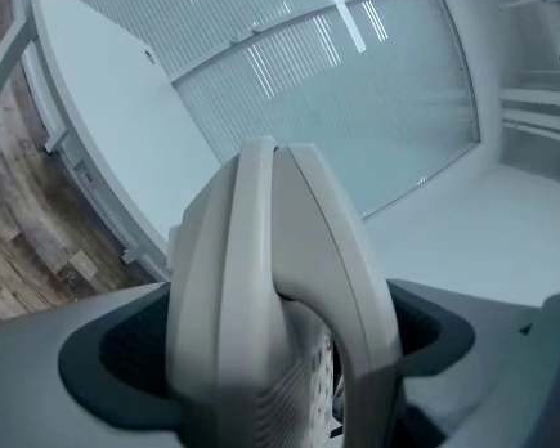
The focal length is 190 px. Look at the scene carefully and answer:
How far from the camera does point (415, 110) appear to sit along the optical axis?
82.2 centimetres

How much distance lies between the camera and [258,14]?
52.8cm

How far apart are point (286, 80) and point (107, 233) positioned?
1.20m

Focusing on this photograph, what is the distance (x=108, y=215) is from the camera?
0.87 metres

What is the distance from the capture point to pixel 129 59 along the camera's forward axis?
0.35 m

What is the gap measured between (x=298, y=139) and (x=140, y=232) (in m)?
0.75

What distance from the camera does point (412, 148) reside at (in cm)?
92.8

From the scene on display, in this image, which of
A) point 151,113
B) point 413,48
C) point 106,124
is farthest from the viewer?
point 413,48

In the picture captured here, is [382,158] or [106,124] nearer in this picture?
[106,124]

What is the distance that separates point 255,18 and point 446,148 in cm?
131.9

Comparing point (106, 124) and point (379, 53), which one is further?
point (379, 53)

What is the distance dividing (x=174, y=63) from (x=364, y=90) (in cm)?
88.8

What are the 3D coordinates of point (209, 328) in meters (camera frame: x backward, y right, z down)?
(-0.071, -0.027, 0.042)

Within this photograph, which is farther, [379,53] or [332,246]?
[379,53]

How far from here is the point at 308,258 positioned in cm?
7.7

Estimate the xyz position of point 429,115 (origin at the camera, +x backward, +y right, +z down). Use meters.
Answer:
(-0.842, 0.875, -0.596)

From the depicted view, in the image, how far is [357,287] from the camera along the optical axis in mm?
70

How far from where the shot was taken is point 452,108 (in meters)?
0.83

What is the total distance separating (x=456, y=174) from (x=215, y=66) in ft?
5.11

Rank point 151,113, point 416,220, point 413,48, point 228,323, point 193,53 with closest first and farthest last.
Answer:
1. point 228,323
2. point 151,113
3. point 193,53
4. point 413,48
5. point 416,220

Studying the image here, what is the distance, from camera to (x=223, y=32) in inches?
21.74

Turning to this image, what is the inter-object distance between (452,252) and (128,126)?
1.59 m

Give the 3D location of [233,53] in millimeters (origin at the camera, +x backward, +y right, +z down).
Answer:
(-617, -203, -710)
